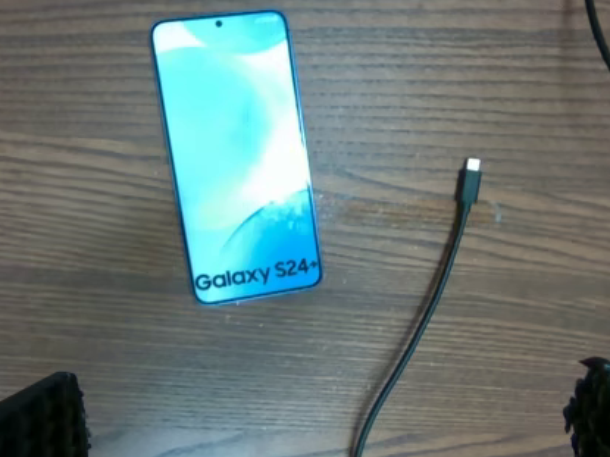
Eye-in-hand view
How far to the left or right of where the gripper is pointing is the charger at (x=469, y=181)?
9.4 centimetres to the right
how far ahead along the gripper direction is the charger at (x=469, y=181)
About 20.3 centimetres
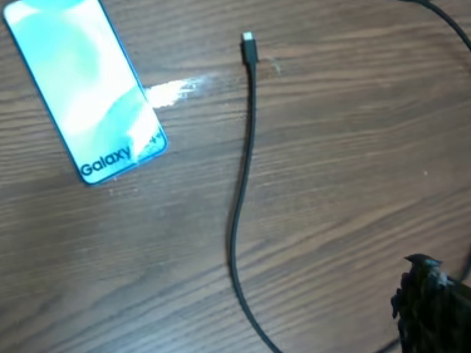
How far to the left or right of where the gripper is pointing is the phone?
7.5 centimetres to the left
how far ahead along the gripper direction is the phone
About 24.3 centimetres
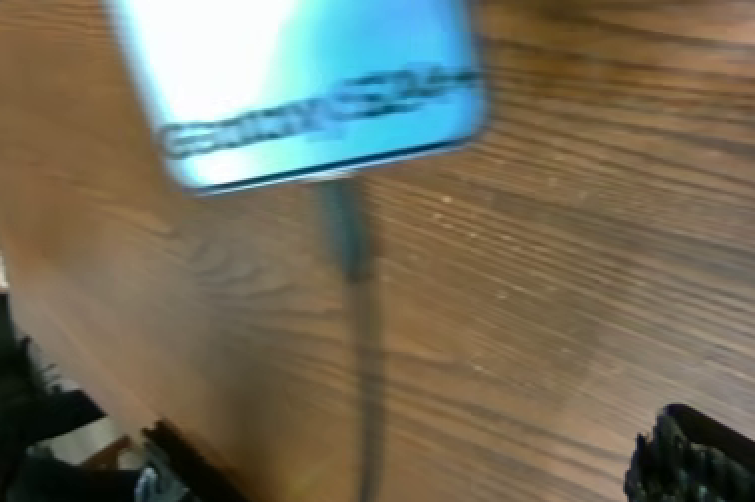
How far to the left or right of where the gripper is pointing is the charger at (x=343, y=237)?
0.2 centimetres to the right
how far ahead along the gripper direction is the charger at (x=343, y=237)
About 23.6 centimetres
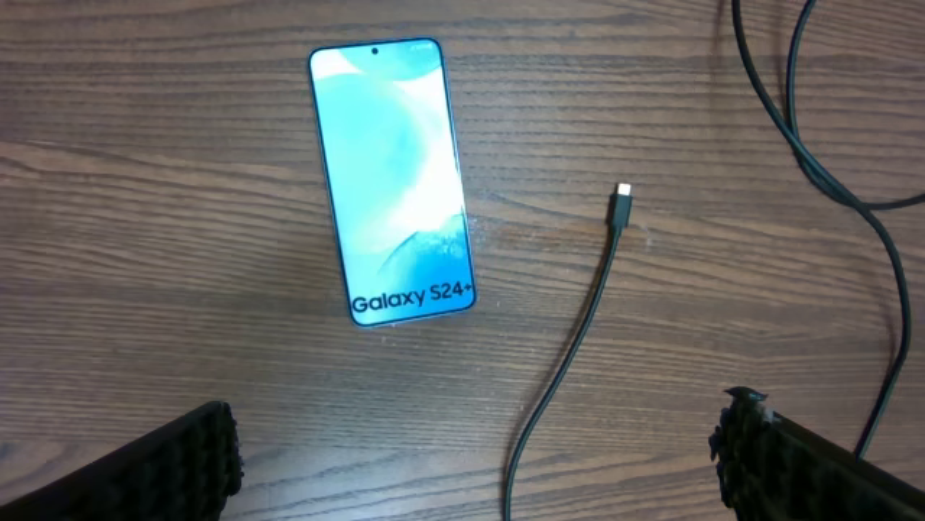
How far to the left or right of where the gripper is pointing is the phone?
3.9 centimetres to the left
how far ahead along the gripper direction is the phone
About 18.8 centimetres
